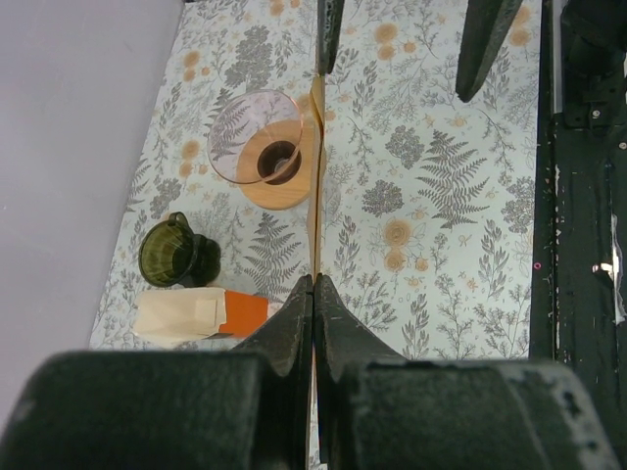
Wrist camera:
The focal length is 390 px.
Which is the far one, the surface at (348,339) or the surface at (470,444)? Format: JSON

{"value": "surface at (348,339)"}

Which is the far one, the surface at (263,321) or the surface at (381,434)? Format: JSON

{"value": "surface at (263,321)"}

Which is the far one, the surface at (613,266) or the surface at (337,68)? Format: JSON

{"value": "surface at (337,68)"}

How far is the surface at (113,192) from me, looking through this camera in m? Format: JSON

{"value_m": 0.727}

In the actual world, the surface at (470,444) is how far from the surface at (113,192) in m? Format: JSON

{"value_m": 0.813}

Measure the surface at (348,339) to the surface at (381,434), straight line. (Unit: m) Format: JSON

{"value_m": 0.057}

